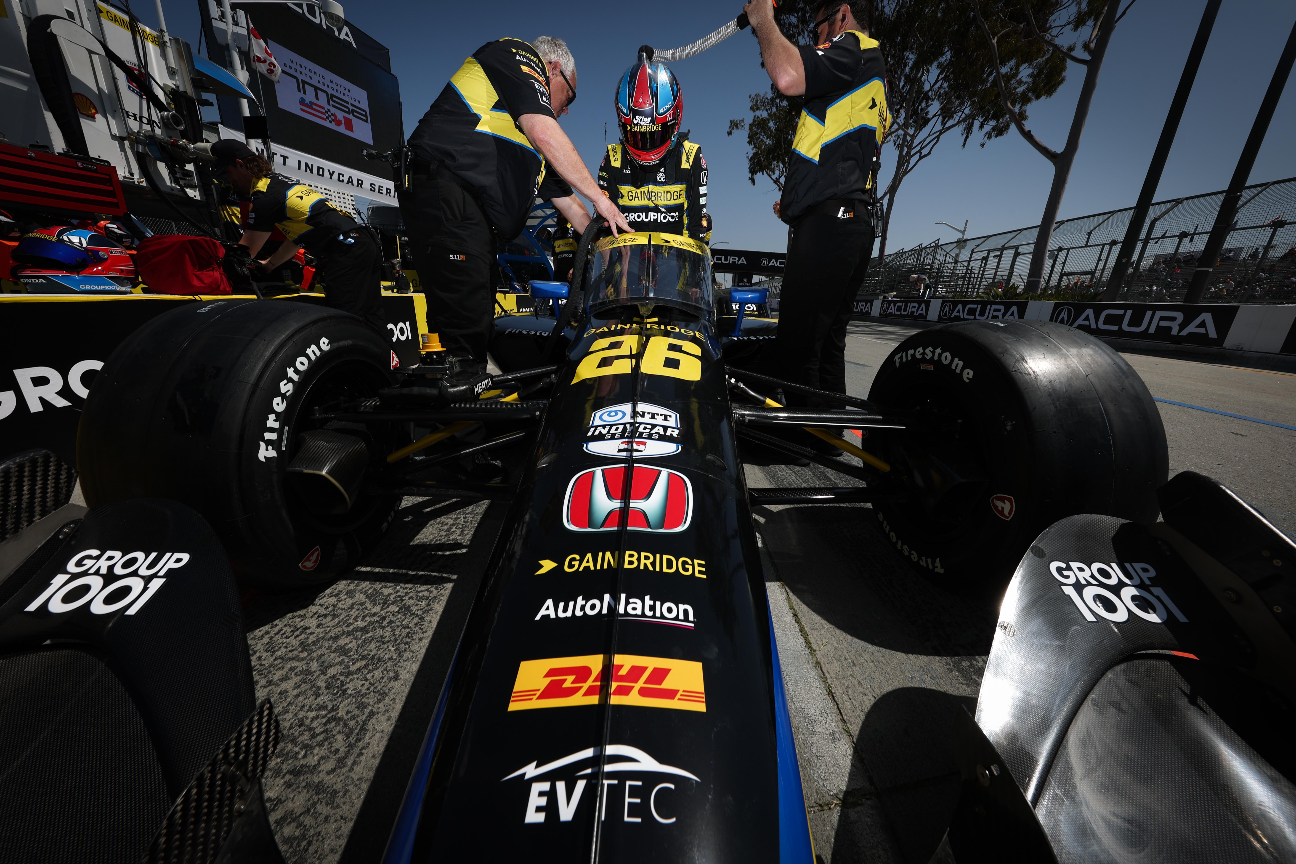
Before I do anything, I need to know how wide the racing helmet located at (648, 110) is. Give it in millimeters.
207 millimeters
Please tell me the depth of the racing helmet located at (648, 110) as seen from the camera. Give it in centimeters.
187.5 centimeters
